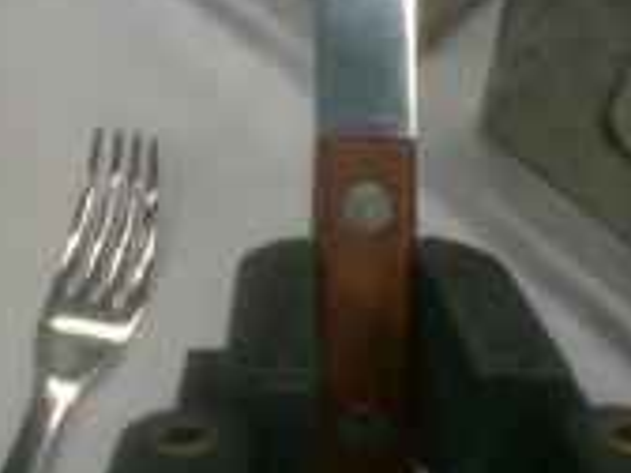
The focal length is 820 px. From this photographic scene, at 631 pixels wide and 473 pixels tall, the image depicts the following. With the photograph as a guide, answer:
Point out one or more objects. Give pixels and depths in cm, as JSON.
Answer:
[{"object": "knife", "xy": [362, 76], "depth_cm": 9.4}]

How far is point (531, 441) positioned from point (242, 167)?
6.15 inches

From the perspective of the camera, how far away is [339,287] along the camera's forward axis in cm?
8.9

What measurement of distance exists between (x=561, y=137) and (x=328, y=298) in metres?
0.123

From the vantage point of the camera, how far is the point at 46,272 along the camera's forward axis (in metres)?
0.206

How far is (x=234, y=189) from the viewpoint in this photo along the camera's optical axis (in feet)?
0.708

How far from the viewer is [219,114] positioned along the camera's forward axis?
0.227 metres

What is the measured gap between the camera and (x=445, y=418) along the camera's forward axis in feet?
0.265

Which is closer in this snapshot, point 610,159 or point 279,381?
point 279,381

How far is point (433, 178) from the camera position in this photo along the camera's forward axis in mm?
216

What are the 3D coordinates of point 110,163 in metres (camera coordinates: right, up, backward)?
(-0.056, 0.020, -0.220)

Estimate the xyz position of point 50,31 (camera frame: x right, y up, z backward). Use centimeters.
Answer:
(-7.9, 6.1, -24.2)

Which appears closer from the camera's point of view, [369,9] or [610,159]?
[369,9]

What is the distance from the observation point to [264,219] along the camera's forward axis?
211 millimetres

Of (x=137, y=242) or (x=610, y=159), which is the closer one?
(x=610, y=159)

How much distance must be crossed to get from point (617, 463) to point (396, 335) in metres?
0.029

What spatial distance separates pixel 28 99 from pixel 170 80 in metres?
0.041

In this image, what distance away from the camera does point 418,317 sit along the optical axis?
3.56 inches
